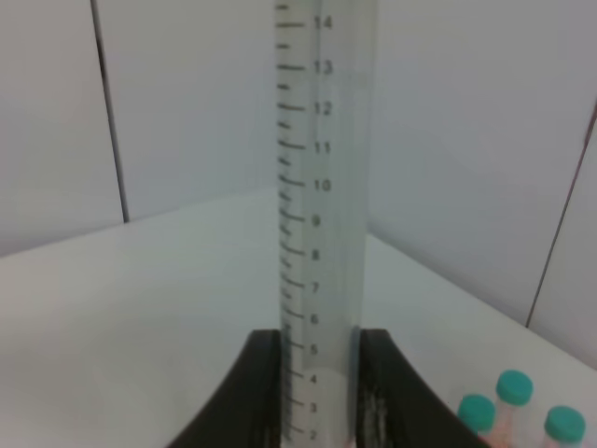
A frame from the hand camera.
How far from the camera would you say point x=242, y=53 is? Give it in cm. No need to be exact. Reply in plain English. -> 68 cm.
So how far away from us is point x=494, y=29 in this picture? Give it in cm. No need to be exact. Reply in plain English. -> The depth is 52 cm.
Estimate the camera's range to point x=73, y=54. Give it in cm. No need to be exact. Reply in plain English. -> 57 cm.
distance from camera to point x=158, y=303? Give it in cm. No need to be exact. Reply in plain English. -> I'd estimate 57 cm.
